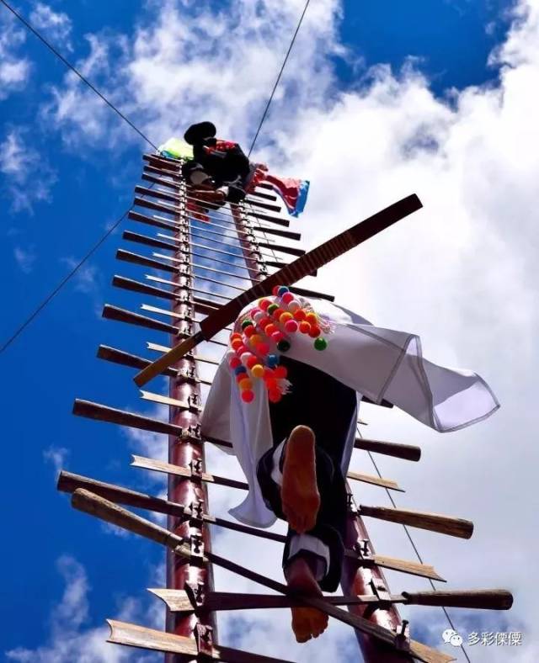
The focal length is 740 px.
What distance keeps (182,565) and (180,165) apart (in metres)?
7.46

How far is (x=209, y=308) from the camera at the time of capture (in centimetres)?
542

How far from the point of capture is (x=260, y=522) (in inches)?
108

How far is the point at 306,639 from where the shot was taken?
2338 millimetres

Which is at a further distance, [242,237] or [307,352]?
[242,237]

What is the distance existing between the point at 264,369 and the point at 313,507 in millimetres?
738

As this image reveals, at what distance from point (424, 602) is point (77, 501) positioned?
133 centimetres

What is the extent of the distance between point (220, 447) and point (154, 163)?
666cm

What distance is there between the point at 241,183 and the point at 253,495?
586cm

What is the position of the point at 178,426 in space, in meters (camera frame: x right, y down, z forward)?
(-0.46, 0.48, 3.69)

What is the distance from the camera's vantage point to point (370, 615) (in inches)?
108

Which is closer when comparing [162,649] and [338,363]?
[162,649]

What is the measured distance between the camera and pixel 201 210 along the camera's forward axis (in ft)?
26.4

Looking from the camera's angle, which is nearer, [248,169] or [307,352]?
[307,352]

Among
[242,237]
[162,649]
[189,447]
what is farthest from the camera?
[242,237]

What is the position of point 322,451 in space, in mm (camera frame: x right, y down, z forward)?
(194, 435, 2676)

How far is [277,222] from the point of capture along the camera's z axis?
8484 millimetres

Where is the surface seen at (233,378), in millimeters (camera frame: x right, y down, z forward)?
(-149, 195, 3080)

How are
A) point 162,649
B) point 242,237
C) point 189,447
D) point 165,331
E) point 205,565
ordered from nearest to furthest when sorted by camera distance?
point 162,649
point 205,565
point 189,447
point 165,331
point 242,237

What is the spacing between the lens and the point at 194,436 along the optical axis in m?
3.60

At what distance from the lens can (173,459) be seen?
3.51m

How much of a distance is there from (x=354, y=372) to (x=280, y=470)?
0.57m

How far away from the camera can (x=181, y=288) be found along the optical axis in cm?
567
